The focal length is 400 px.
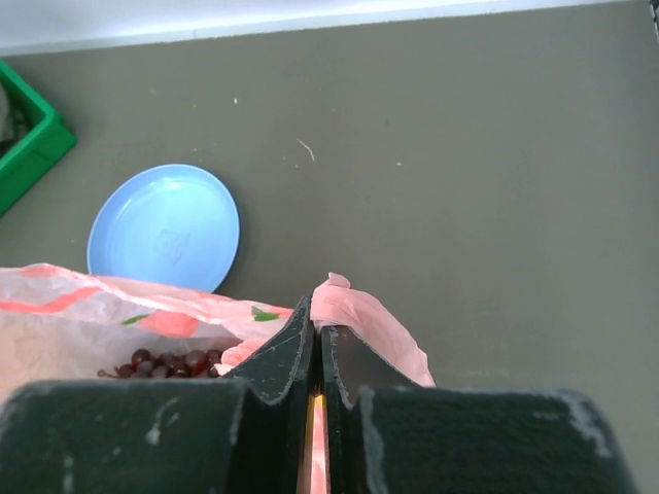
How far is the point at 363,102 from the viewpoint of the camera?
53.5 cm

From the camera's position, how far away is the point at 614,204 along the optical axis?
445 mm

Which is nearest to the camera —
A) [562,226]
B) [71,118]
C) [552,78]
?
[562,226]

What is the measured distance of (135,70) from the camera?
2.020ft

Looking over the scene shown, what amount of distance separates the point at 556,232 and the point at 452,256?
11.8cm

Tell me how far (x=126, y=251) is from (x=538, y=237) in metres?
0.499

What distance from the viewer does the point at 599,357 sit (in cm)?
40.2

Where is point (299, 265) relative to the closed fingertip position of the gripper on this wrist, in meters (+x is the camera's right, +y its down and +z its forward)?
(-0.032, -0.003, 0.332)

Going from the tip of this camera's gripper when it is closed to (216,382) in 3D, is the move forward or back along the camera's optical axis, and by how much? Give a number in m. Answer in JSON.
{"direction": "back", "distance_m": 0.115}

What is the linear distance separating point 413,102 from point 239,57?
0.268 metres

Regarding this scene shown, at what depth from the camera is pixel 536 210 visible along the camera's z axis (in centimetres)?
45.6

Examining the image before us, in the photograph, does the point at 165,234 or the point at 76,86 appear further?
the point at 76,86

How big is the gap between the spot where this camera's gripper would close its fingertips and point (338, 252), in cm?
33.0

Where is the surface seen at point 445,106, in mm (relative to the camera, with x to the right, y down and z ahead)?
(148, -184, 515)

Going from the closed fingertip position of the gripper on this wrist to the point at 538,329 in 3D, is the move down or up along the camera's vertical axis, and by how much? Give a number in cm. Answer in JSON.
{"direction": "down", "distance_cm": 6.3}

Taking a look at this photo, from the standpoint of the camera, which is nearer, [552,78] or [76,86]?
[552,78]

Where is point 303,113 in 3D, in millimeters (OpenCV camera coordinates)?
(-35, -185, 545)

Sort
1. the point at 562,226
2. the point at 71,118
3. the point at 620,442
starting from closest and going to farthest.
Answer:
the point at 620,442, the point at 562,226, the point at 71,118

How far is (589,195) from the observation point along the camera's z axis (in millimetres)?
453

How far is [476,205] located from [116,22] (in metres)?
0.613

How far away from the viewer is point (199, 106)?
57.6cm

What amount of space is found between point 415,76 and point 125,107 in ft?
1.394

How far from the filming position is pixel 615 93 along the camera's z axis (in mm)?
485

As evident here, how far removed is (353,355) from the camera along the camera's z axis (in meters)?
0.090

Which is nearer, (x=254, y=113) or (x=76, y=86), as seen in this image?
(x=254, y=113)

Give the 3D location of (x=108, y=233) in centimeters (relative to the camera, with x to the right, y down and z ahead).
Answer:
(-28.7, -2.3, 52.0)

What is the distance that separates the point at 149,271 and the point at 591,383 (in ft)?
1.671
